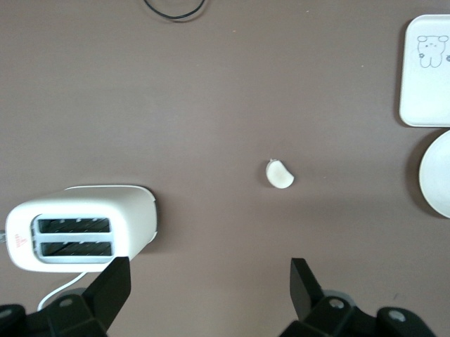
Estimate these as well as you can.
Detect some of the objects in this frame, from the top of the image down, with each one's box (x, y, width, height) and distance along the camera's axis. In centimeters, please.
1. white rectangular tray: [400, 15, 50, 112], 56.7 cm
2. white toaster: [6, 185, 151, 87], 43.8 cm

